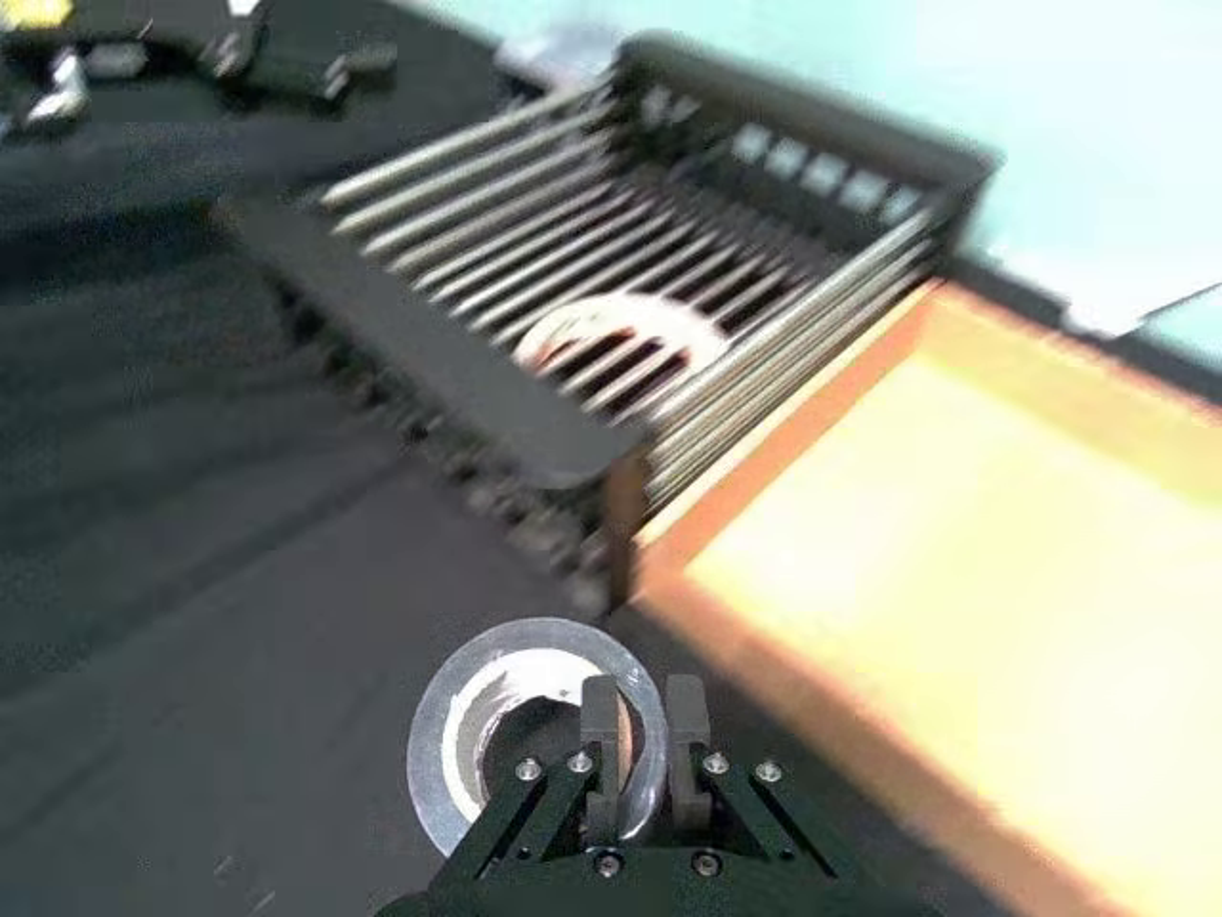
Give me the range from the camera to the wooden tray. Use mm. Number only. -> 287
